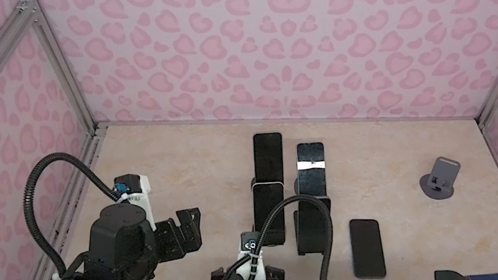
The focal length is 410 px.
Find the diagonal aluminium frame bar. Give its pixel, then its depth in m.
(21, 16), 0.892 m
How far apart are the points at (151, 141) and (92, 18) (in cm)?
36.1
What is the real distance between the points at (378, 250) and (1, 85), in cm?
90.6
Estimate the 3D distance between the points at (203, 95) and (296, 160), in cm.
35.9
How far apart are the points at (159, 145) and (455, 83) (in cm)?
87.0
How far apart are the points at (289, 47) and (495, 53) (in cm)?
54.6
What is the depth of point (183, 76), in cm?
113.5
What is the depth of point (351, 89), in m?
1.18
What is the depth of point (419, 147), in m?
1.18
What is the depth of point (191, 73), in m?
1.13
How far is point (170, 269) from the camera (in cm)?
93.7
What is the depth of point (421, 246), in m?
0.98
